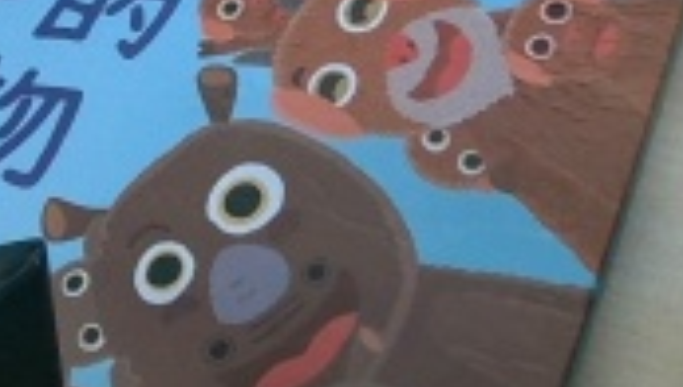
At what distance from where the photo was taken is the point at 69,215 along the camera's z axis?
0.14 m

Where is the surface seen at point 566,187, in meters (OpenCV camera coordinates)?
(0.033, -0.001, 0.126)

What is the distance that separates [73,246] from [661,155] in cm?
9.5

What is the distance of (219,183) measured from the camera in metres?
0.14

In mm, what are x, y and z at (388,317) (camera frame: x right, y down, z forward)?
(7, 18, 123)

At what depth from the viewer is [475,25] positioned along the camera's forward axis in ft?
0.47

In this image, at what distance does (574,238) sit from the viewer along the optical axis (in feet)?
0.40

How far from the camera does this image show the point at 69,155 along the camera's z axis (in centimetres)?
14.9

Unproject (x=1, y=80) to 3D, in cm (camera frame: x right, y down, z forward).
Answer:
(-6.2, -2.1, 16.1)

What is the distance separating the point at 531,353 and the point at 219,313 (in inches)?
1.82

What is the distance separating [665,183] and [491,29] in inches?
1.47

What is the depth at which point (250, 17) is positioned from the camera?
154 millimetres

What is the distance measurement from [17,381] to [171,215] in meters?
0.06

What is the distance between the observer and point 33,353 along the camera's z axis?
0.08 meters

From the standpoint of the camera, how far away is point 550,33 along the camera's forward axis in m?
0.14

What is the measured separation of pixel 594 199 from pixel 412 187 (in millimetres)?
27

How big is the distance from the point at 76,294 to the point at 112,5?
5.7cm

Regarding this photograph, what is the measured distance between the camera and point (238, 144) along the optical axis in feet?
0.47
